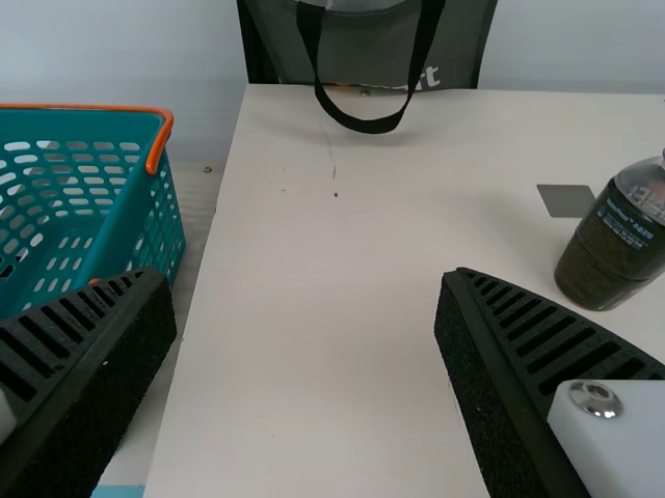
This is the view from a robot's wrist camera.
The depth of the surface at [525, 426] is 68mm.
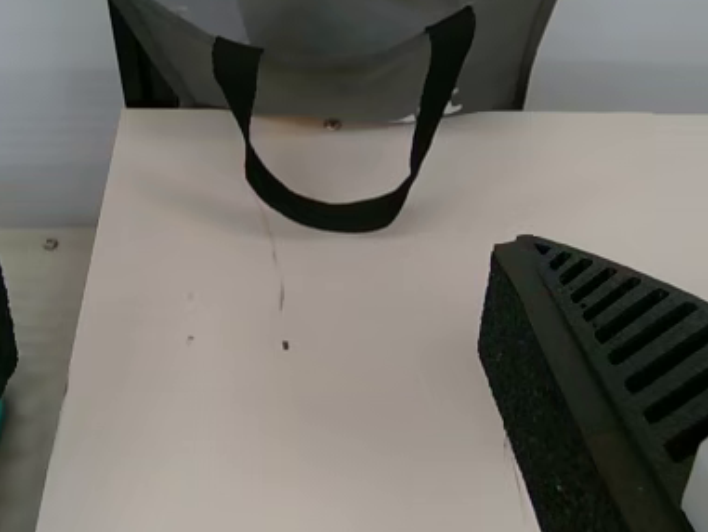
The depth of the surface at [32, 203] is 864mm.
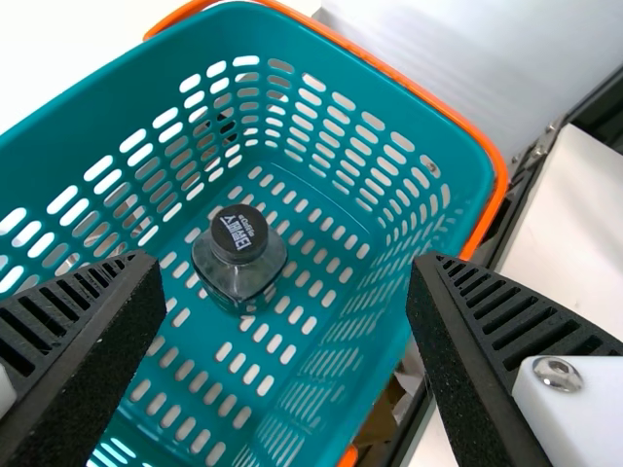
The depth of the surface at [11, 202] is 237mm.
